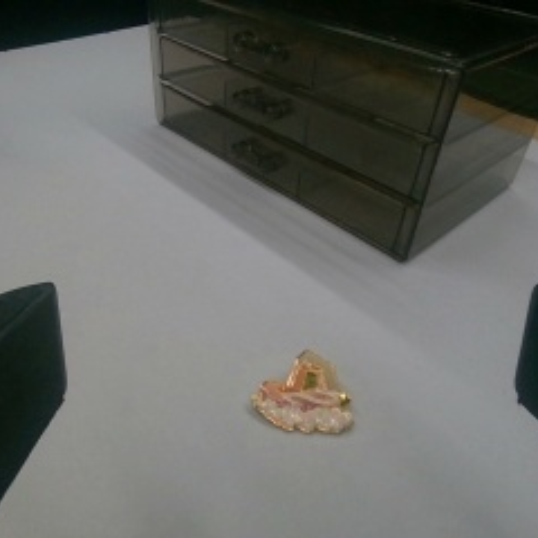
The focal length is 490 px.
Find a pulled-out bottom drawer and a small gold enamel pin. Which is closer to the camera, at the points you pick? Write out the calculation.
Pulled-out bottom drawer: at (344, 198), depth ≈ 27.5 cm
Small gold enamel pin: at (301, 404), depth ≈ 18.5 cm
Compare the depths: 18.5 < 27.5
Answer: small gold enamel pin
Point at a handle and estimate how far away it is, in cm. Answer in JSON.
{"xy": [274, 106], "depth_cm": 28.7}
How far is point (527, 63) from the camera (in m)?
0.246
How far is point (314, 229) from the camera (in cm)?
28.5
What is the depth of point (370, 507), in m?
0.162
